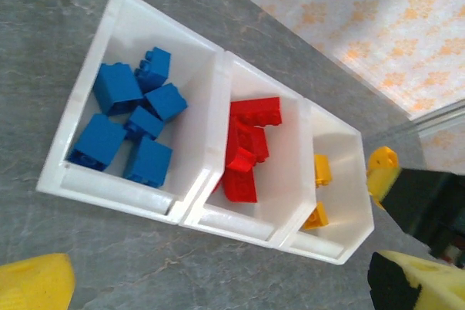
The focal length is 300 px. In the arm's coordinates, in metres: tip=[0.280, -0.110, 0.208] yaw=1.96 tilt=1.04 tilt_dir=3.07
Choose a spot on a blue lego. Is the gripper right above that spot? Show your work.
Blue lego: at (96, 147)
Going straight down, the gripper lands at: (72, 284)
Offset right in the picture ≈ -0.008 m (measured parallel to the ground, though from here the point appears right of the landing spot)
Offset up in the picture ≈ 0.105 m
Picture right, in the arm's axes = (cos(yaw), sin(yaw)) = (cos(1.96), sin(1.96)) = (-0.379, 0.925)
Picture up, in the arm's axes = (-sin(yaw), cos(yaw)) = (-0.925, -0.379)
Move = offset right × picture right + offset up × picture up = -0.008 × (-0.379, 0.925) + 0.105 × (-0.925, -0.379) = (-0.094, -0.047) m
New position = tip + move = (0.280, -0.110) + (-0.094, -0.047) = (0.186, -0.157) m
Length of the move = √((-0.094)² + (-0.047)²) = 0.105 m
Lined up (within 0.02 m)? 0.105 ≥ 0.02, so no
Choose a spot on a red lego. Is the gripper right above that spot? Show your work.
Red lego: at (260, 112)
Going straight down, the gripper lands at: (72, 284)
Offset right in the picture ≈ 0.162 m
Offset up in the picture ≈ 0.190 m
Picture right, in the arm's axes = (cos(yaw), sin(yaw)) = (cos(1.96), sin(1.96)) = (-0.379, 0.925)
Picture up, in the arm's axes = (-sin(yaw), cos(yaw)) = (-0.925, -0.379)
Move = offset right × picture right + offset up × picture up = 0.162 × (-0.379, 0.925) + 0.190 × (-0.925, -0.379) = (-0.237, 0.078) m
New position = tip + move = (0.280, -0.110) + (-0.237, 0.078) = (0.043, -0.032) m
Length of the move = √((-0.237)² + 0.078²) = 0.250 m
Lined up (within 0.02 m)? 0.250 ≥ 0.02, so no
